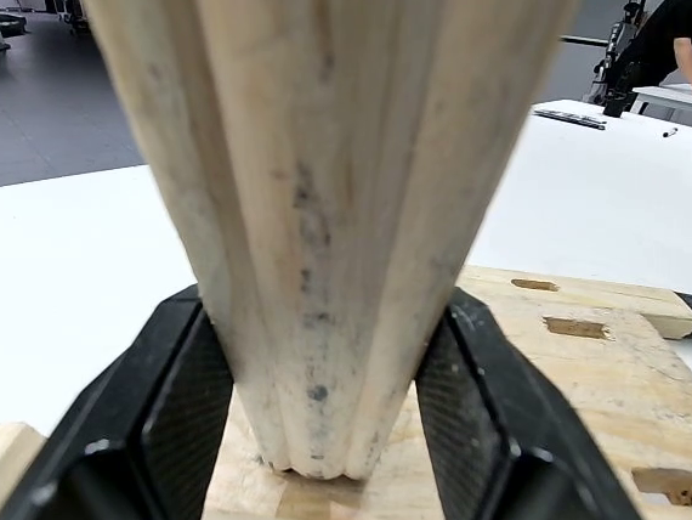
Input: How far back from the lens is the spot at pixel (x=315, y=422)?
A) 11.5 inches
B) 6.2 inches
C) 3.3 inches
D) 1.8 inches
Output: C) 3.3 inches
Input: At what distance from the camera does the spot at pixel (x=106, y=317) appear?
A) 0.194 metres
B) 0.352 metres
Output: A) 0.194 metres
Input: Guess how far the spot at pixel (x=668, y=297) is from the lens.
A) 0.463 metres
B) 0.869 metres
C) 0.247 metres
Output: C) 0.247 metres
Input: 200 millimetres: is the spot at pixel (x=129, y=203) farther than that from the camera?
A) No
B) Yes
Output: B) Yes
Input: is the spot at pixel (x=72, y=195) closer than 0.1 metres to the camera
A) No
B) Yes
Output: A) No
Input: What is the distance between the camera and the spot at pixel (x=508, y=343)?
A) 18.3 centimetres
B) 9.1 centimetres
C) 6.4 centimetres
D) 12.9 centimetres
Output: C) 6.4 centimetres
